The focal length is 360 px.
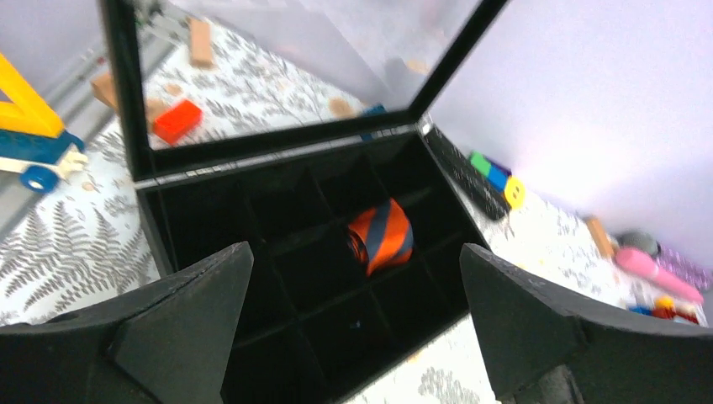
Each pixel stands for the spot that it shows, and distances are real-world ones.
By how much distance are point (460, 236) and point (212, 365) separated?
39.5cm

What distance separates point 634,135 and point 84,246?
728 millimetres

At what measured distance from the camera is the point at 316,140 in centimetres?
40.9

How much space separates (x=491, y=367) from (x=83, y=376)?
10.7 cm

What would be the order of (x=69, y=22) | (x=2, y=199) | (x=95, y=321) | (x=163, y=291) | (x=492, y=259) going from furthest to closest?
1. (x=69, y=22)
2. (x=2, y=199)
3. (x=492, y=259)
4. (x=163, y=291)
5. (x=95, y=321)

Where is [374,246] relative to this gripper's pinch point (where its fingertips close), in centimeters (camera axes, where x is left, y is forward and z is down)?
(-1.9, 22.8, 2.3)

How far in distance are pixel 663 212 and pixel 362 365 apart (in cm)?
65.5

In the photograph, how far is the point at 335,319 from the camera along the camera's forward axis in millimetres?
408

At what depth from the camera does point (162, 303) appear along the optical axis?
84 millimetres

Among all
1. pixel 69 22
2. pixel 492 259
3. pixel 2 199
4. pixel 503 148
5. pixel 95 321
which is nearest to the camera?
pixel 95 321

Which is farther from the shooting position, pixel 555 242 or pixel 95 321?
pixel 555 242

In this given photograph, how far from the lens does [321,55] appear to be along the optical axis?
54.6 centimetres

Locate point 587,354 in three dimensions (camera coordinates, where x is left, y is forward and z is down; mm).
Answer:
(-43, 67, 28)

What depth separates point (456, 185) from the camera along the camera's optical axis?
1.953 feet

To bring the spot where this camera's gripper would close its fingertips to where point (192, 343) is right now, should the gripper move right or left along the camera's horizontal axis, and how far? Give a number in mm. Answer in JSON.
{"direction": "left", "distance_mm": 43}

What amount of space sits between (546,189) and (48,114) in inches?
28.85

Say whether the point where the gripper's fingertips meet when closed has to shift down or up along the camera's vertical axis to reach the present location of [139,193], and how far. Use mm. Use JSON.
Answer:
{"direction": "up", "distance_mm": 30}

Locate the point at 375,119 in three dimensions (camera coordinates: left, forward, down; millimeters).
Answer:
(-22, 456, -108)

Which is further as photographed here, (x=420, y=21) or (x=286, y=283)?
(x=420, y=21)

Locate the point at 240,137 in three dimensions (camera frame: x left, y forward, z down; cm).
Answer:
(11.5, 35.2, -6.7)

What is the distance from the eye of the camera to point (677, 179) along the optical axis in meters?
0.596

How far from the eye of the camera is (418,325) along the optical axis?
1.472 ft

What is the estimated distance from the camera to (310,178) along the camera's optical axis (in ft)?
1.378

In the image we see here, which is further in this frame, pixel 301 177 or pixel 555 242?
pixel 555 242

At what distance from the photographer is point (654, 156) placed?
568 millimetres

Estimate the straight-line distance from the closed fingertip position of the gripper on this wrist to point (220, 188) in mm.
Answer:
259

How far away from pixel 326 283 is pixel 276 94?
0.284 metres
